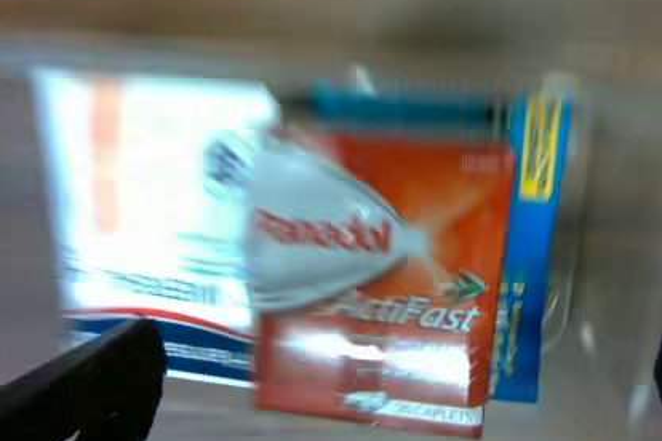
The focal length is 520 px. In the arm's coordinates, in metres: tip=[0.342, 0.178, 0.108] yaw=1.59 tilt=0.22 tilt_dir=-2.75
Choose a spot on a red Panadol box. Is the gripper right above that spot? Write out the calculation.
Red Panadol box: at (374, 280)
Going straight down, the gripper lands at: (417, 252)
Error right in the picture ≈ -0.011 m
Error up in the picture ≈ -0.008 m
Picture right, in the arm's axes = (cos(yaw), sin(yaw)) = (cos(1.59), sin(1.59)) = (-0.019, 1.000)
Picture up, in the arm's axes = (-sin(yaw), cos(yaw)) = (-1.000, -0.019)
Move = error right × picture right + error up × picture up = -0.011 × (-0.019, 1.000) + (-0.008) × (-1.000, -0.019) = (0.008, -0.011) m
Goal = tip + move = (0.342, 0.178) + (0.008, -0.011) = (0.350, 0.167) m
Length of the move = √(0.008² + (-0.011)²) = 0.014 m
Lined up (within 0.02 m)? 0.014 < 0.02, so yes
